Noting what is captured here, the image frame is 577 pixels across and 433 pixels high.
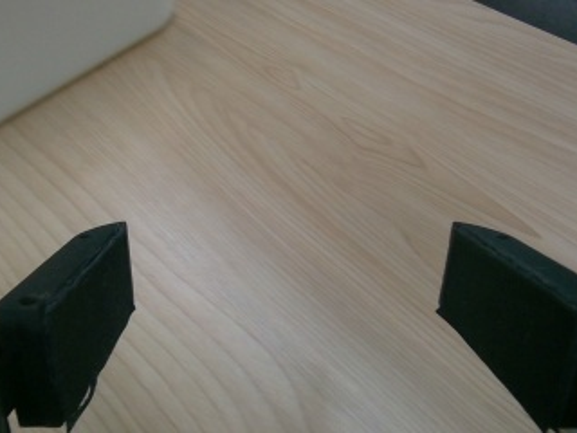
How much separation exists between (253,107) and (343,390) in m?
0.180

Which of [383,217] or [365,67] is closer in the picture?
[383,217]

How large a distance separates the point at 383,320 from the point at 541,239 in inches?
4.20

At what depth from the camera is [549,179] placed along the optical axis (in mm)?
252

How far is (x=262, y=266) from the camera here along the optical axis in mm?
205

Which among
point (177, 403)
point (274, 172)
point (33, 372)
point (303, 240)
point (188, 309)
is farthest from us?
point (274, 172)

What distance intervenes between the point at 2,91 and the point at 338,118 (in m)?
0.211

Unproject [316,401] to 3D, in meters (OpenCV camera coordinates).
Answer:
(0.012, 0.082, 0.175)

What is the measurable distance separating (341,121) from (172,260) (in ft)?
0.466

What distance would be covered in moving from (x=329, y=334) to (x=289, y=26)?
0.790 feet

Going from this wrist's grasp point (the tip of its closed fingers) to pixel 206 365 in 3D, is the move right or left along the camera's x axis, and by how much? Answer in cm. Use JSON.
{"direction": "left", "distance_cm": 3.6}

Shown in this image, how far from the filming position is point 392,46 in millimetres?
307

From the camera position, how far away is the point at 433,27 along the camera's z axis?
12.73 inches

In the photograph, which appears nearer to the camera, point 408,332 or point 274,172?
point 408,332

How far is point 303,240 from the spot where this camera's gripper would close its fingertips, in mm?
103

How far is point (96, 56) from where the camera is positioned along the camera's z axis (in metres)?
0.261

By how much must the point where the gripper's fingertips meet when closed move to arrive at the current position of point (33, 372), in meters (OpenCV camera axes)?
(-0.041, 0.020, -0.052)

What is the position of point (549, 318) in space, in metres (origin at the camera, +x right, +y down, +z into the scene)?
(0.046, 0.018, 0.073)

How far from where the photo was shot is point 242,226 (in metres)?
0.216

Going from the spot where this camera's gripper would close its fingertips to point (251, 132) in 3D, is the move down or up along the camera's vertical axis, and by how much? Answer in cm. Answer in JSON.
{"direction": "up", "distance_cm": 6.0}

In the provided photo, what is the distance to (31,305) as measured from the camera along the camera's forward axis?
2.35 inches

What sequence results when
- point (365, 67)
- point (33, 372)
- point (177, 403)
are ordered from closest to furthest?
point (33, 372) → point (177, 403) → point (365, 67)

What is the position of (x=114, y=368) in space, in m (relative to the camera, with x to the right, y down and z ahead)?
(-0.080, 0.070, 0.172)

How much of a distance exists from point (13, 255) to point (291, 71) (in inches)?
8.39

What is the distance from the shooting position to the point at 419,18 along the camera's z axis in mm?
328

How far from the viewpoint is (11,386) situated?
62 millimetres

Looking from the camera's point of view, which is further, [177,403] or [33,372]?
[177,403]
